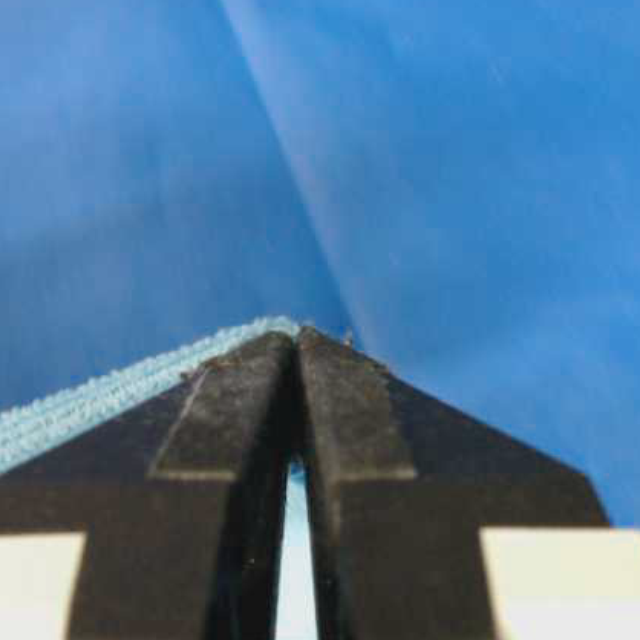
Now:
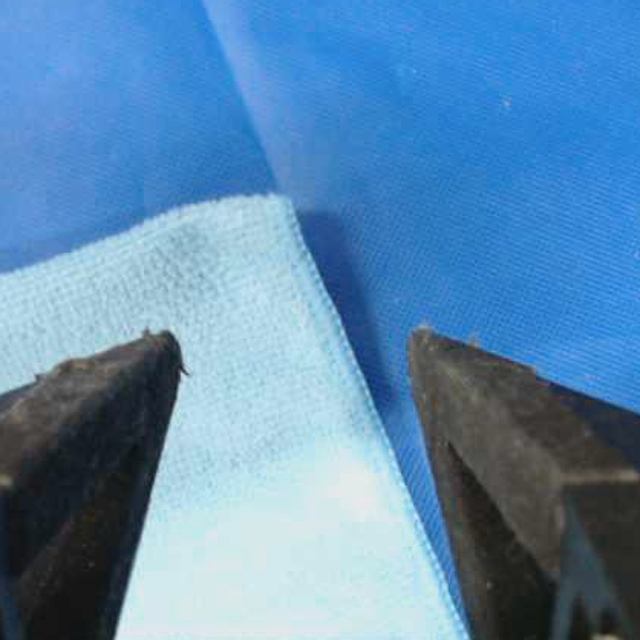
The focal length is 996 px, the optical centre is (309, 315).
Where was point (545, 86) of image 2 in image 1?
[537, 60]
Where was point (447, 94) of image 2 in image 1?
[444, 68]
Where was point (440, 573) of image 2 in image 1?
hidden
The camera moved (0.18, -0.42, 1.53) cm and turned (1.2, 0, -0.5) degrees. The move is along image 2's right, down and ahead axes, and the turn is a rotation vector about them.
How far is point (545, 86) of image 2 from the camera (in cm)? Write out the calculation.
In image 1: (537, 60)
Lens distortion: small
Corrected for the turn = (537, 60) rotated by (-1.2, 0, 0.5) degrees = (538, 84)
Shift in x = 538 - 545 = -7 px, too small to triangulate
Depth by eye ~ 25.2 cm
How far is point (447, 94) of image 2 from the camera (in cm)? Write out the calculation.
In image 1: (444, 68)
Lens distortion: small
Corrected for the turn = (444, 68) rotated by (-1.2, 0, 0.5) degrees = (445, 91)
Shift in y = 91 - 94 = -3 px, too small to triangulate
Depth by eye ~ 25.1 cm
